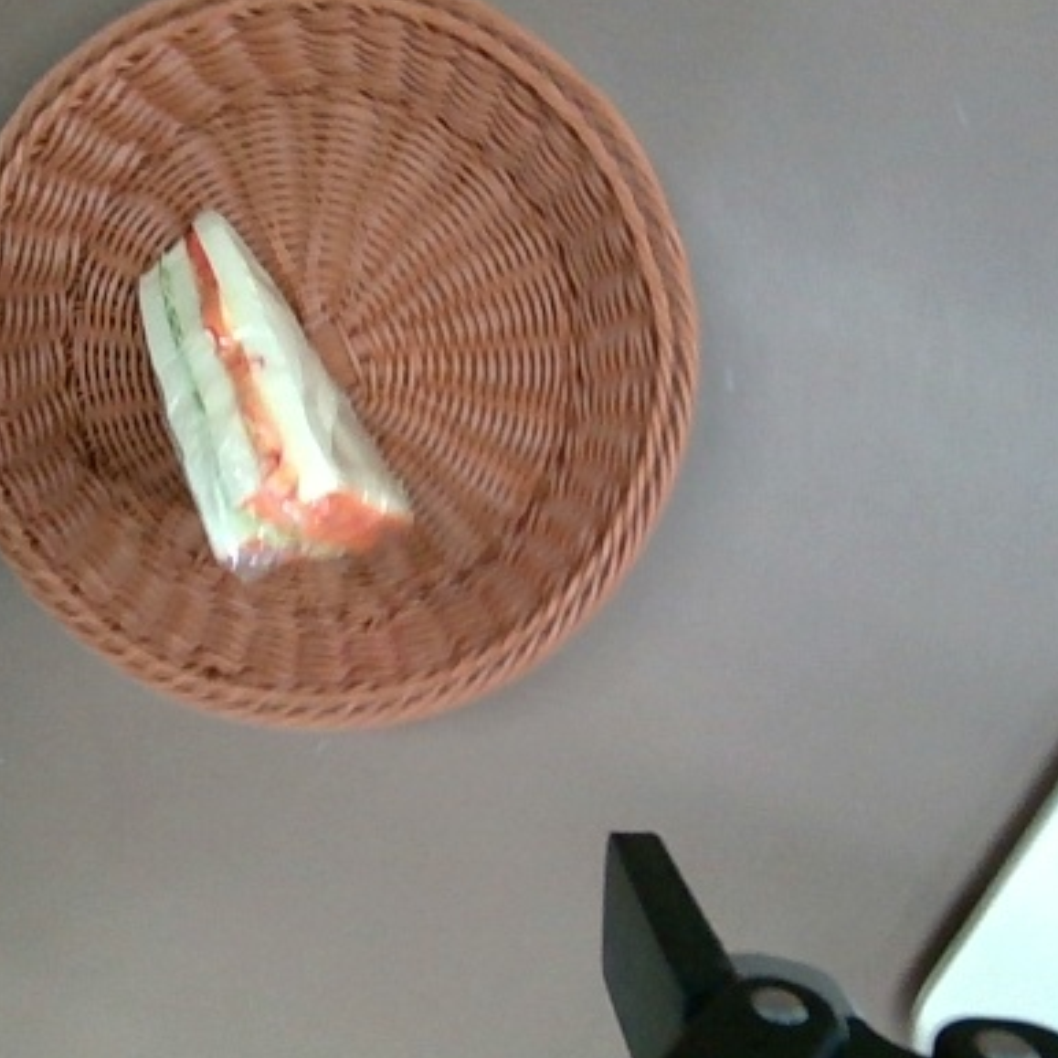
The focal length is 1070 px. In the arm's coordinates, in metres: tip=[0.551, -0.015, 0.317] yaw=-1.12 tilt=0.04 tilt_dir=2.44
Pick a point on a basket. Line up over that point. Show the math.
Basket: at (456, 215)
Where the gripper would land: (368, 528)
Offset right in the image ≈ 0.035 m
Offset up in the image ≈ 0.118 m
Image right, in the arm's axes = (cos(yaw), sin(yaw)) = (cos(-1.12), sin(-1.12)) = (0.436, -0.900)
Image up, in the arm's axes = (-sin(yaw), cos(yaw)) = (0.900, 0.436)
Move = offset right × image right + offset up × image up = 0.035 × (0.436, -0.900) + 0.118 × (0.900, 0.436) = (0.121, 0.020) m
New position = tip + move = (0.551, -0.015) + (0.121, 0.020) = (0.672, 0.005) m
Length of the move = √(0.121² + 0.020²) = 0.123 m
Lined up before moving (within 0.02 m)? 0.123 ≥ 0.02, so no
